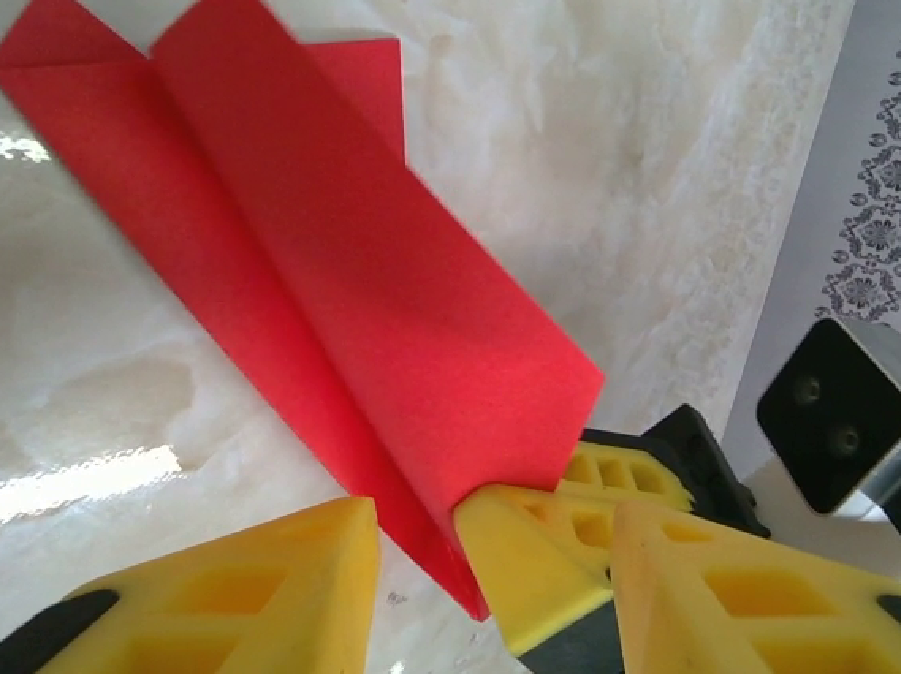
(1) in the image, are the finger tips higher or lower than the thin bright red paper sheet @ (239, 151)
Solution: Lower.
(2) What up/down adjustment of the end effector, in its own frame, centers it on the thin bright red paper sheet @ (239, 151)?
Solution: Up 1.9 in.
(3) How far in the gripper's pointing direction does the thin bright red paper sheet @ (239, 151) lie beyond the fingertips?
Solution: About 1.4 in.
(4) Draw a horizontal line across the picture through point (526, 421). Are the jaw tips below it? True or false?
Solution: True.
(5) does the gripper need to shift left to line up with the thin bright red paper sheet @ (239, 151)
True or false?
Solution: true
